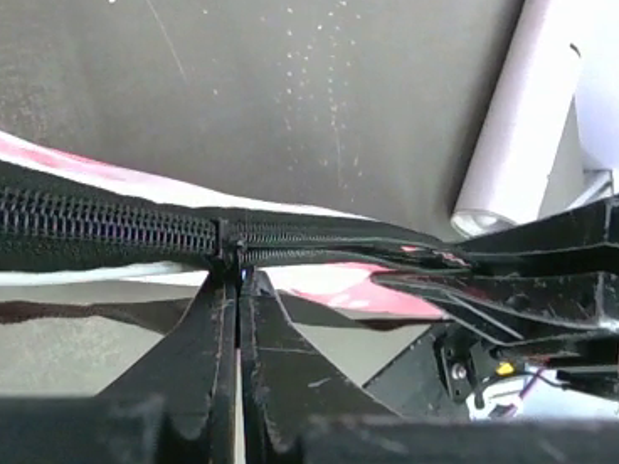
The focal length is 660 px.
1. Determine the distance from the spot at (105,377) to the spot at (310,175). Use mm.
approximately 197 mm
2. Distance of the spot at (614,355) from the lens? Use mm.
approximately 302 mm
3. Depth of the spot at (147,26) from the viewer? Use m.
approximately 0.357 m
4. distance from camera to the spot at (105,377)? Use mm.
approximately 355 mm
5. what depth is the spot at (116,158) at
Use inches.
approximately 13.7 in
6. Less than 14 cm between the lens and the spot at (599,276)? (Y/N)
N
